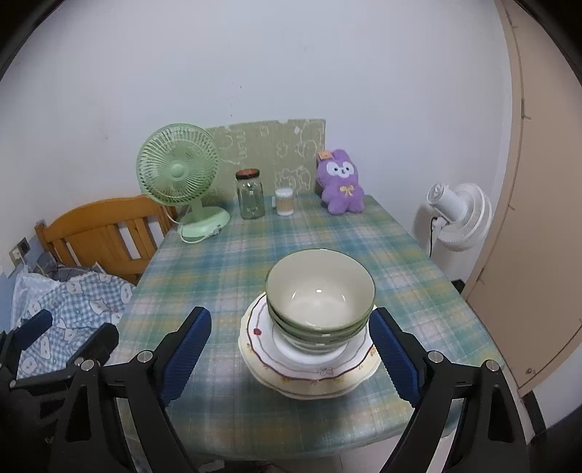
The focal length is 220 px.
The estimated depth of the plates at x=309, y=360 from the camera is 27 cm.
A string stretched from the desk at x=327, y=239 to the plates at x=309, y=360 would measure 34 cm.
The estimated distance from point x=130, y=126 to point x=320, y=183 is 70 cm.
The desk at x=327, y=239 has a depth from the camera of 56 cm.
Going straight from point x=262, y=416 to point x=166, y=350 covers 23 cm.
